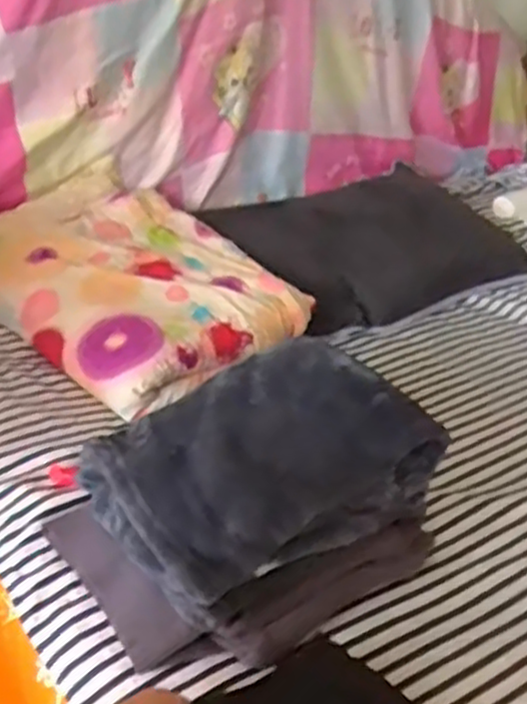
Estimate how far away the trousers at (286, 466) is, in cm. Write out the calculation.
Edge pixels: (128, 555), (413, 400)
Actual size ≈ 32.9 cm
Apparent size = √((413 - 128)² + (555 - 400)²) = 324 px
Focal length ≈ 770 px
Depth = focal length · actual size / apparent size = 770 · 32.9 / 324 = 78.2 cm
